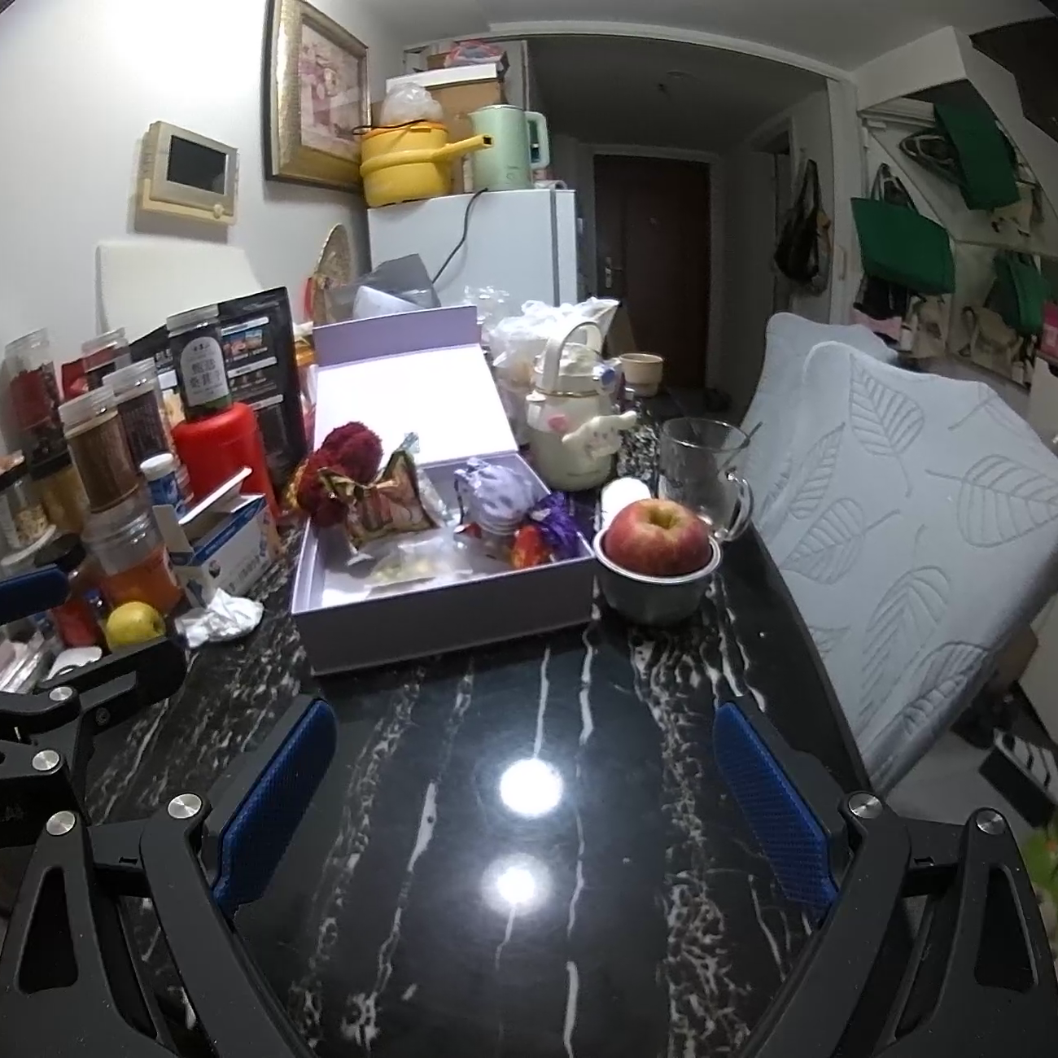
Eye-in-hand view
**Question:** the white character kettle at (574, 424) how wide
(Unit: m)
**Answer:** ~0.097 m

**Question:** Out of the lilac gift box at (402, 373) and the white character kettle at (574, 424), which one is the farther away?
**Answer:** the lilac gift box

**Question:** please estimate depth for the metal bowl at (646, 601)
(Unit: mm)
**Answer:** ~352 mm

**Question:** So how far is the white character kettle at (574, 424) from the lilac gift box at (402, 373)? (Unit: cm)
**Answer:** ~24.3 cm

